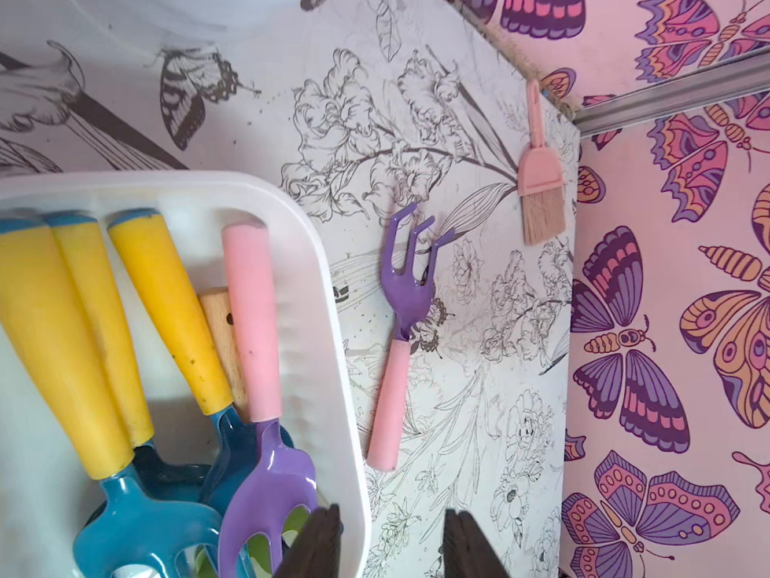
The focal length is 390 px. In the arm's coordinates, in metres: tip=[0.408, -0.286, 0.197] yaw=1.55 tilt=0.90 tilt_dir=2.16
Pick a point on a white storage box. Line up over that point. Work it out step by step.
White storage box: at (10, 497)
Going straight down, the gripper lands at: (167, 405)
Offset right in the image ≈ -0.064 m
Offset up in the image ≈ -0.029 m
Image right, in the arm's axes = (cos(yaw), sin(yaw)) = (cos(1.55), sin(1.55)) = (0.021, 1.000)
Image up, in the arm's axes = (-sin(yaw), cos(yaw)) = (-1.000, 0.021)
Move = offset right × image right + offset up × image up = -0.064 × (0.021, 1.000) + (-0.029) × (-1.000, 0.021) = (0.028, -0.065) m
Goal = tip + move = (0.408, -0.286) + (0.028, -0.065) = (0.436, -0.351) m
Distance to move = √(0.028² + (-0.065)²) = 0.071 m
Lined up before moving (within 0.02 m)? 0.071 ≥ 0.02, so no
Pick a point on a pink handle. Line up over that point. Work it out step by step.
Pink handle: at (395, 379)
Going straight down, the gripper lands at: (167, 405)
Offset right in the image ≈ 0.167 m
Offset up in the image ≈ -0.004 m
Image right, in the arm's axes = (cos(yaw), sin(yaw)) = (cos(1.55), sin(1.55)) = (0.021, 1.000)
Image up, in the arm's axes = (-sin(yaw), cos(yaw)) = (-1.000, 0.021)
Move = offset right × image right + offset up × image up = 0.167 × (0.021, 1.000) + (-0.004) × (-1.000, 0.021) = (0.008, 0.167) m
Goal = tip + move = (0.408, -0.286) + (0.008, 0.167) = (0.416, -0.119) m
Distance to move = √(0.008² + 0.167²) = 0.167 m
Lined up before moving (within 0.02 m)? 0.167 ≥ 0.02, so no
